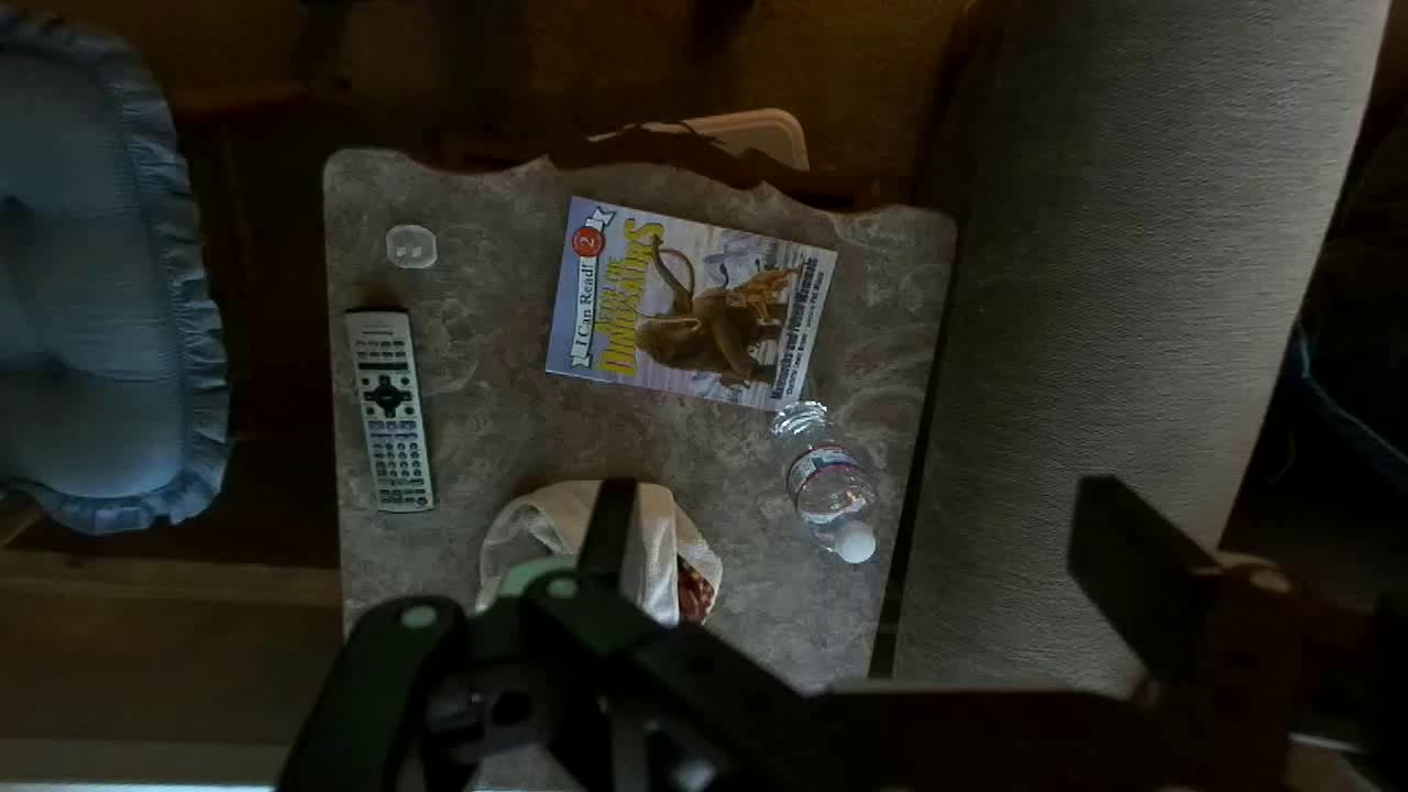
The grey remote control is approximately 51 millimetres in width.
